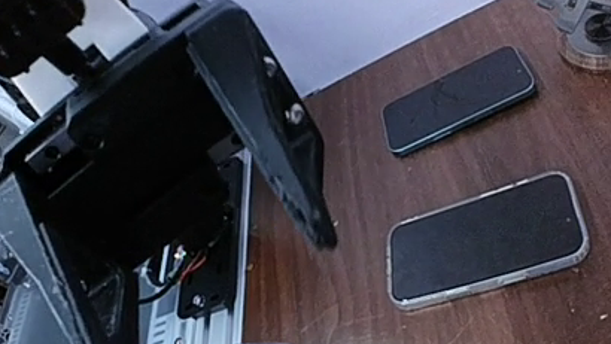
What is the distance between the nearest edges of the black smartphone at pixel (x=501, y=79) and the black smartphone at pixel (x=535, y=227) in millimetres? 80
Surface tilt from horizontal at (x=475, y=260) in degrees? 2
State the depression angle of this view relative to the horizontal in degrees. 38
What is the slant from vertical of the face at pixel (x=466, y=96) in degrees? 88
